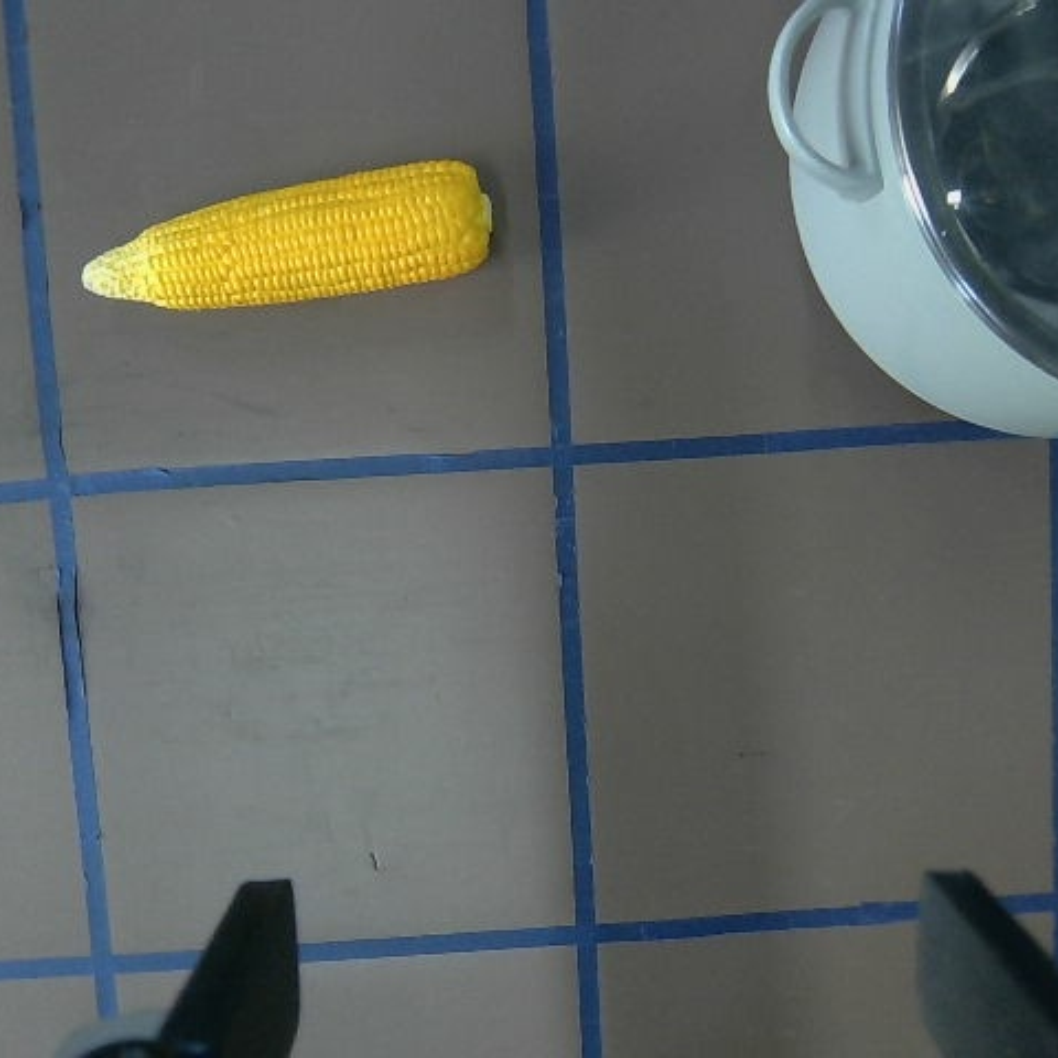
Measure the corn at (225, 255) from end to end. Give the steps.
True size ≈ 18.6 cm
Edges: (82, 280), (490, 210)
Size in pixels = sqrt((490 - 82)^2 + (280 - 210)^2) = 414 px
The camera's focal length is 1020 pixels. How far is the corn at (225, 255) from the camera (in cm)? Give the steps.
Distance from the camera = focal length * true size / size in pixels = 1020 * 18.6 / 414 = 45.8 cm
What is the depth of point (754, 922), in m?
0.509
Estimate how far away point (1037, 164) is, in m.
0.433
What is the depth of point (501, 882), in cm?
50.5
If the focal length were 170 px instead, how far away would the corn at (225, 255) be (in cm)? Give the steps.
Distance from the camera = focal length * true size / size in pixels = 170 * 18.6 / 414 = 7.6 cm
